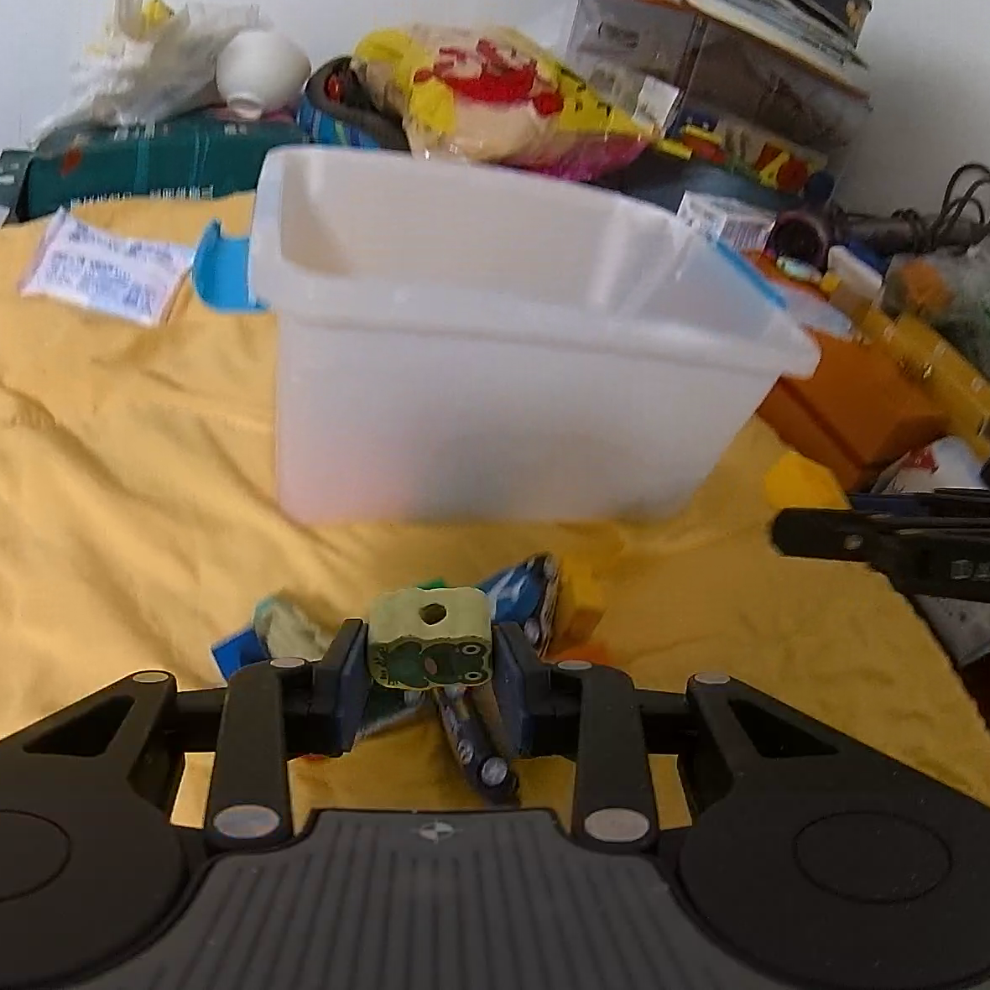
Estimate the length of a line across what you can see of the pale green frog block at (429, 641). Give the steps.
Actual span ~ 2.5 cm
Edge pixels: (429, 586), (429, 692)
Span in the image = 692 - 586 = 106 px
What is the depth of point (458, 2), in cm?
57.9
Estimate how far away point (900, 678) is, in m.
0.301
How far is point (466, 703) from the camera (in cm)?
23.4
